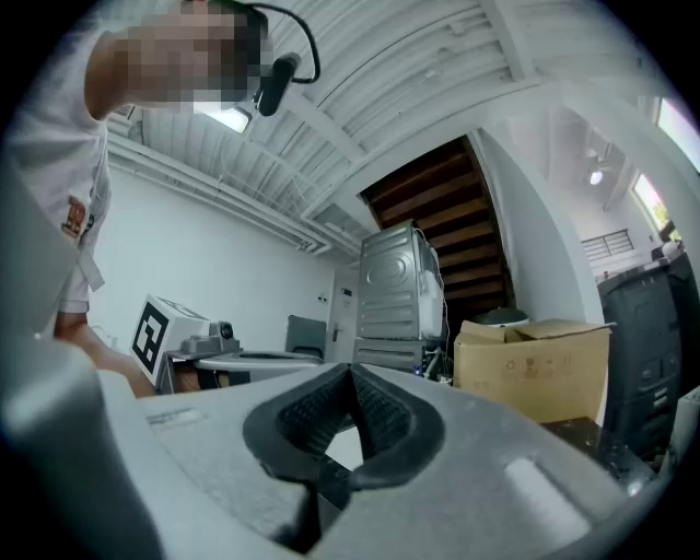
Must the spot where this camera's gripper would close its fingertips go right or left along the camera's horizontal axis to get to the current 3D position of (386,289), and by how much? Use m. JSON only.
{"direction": "right", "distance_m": 0.255}

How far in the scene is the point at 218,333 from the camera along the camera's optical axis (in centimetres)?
15.7

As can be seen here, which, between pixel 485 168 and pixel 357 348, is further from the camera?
pixel 485 168

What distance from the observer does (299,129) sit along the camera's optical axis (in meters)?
1.27

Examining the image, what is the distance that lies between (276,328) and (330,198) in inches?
73.15

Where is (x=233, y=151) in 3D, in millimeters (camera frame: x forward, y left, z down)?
(1408, 1383, -1495)

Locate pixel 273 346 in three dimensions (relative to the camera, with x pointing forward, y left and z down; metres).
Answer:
(2.020, 1.039, 0.920)

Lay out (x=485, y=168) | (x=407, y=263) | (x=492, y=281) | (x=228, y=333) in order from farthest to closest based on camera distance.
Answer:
(x=492, y=281), (x=485, y=168), (x=407, y=263), (x=228, y=333)

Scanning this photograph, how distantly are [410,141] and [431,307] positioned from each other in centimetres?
140.6

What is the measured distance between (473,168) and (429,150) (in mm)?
539

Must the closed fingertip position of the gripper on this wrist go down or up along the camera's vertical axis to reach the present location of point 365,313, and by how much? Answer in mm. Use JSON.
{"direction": "down", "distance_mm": 204}

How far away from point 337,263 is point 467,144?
9.034ft

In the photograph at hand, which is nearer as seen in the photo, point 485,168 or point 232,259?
point 485,168

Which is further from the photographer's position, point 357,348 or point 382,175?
point 382,175

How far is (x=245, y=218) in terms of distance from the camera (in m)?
1.99

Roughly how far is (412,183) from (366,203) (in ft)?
1.96

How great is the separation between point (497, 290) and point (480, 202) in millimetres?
1193

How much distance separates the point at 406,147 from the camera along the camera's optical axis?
121.6 centimetres

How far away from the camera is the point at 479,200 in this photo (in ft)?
4.60

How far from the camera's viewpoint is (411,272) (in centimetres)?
103.2

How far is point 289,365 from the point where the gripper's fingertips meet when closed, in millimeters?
48

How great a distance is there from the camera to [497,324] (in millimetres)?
1016

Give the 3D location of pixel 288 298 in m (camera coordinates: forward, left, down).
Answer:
(2.364, 0.936, 0.297)

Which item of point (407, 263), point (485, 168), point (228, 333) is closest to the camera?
point (228, 333)

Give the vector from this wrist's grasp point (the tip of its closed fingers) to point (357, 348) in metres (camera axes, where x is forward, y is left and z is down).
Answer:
(1.030, -0.052, 0.455)

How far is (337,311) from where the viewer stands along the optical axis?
9.887ft

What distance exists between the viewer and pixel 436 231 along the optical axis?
1838 millimetres
